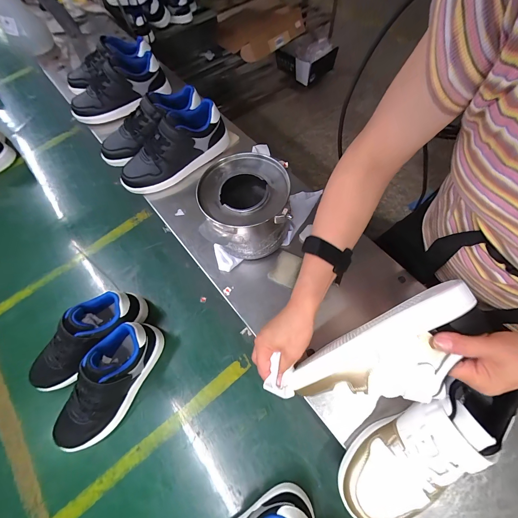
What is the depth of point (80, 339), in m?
0.385
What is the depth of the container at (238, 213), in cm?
45.6
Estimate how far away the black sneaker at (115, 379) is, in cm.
39.2
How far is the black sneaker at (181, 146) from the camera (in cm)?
54.3
